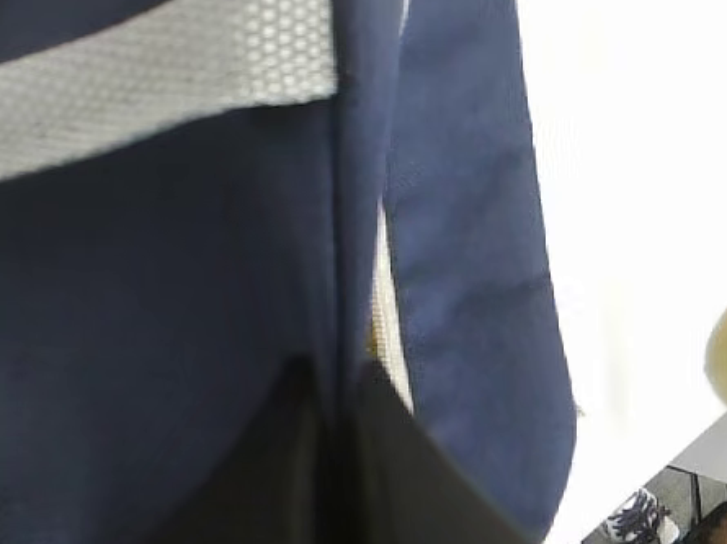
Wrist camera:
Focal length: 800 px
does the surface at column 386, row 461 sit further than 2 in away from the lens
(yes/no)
yes
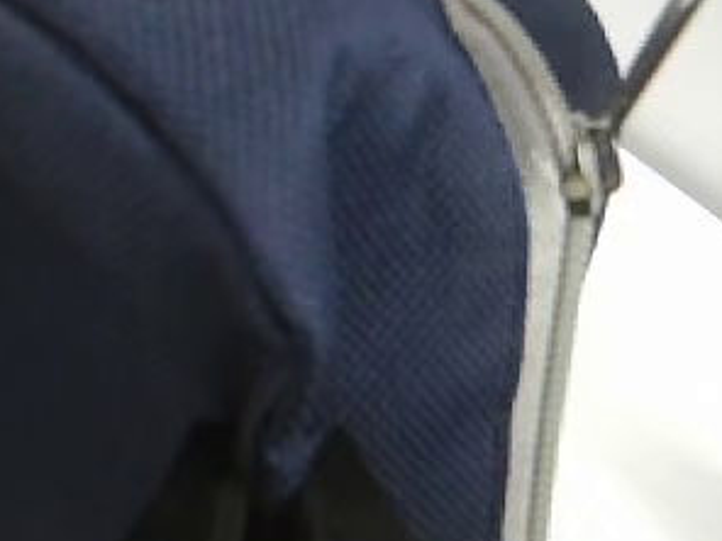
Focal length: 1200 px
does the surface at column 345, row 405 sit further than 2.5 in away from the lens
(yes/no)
yes
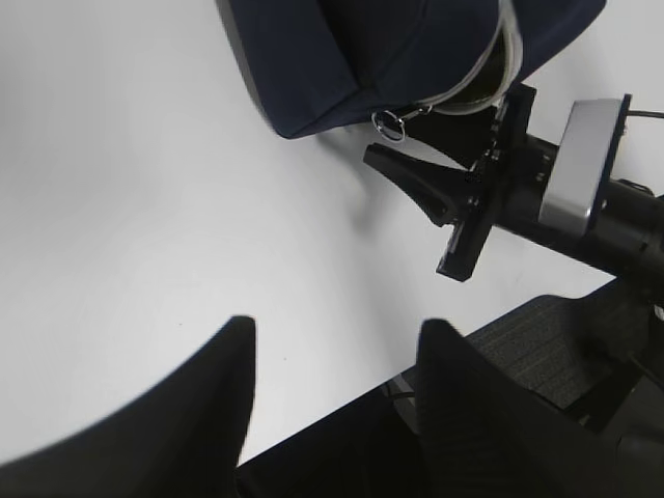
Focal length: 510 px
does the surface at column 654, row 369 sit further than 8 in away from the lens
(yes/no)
yes
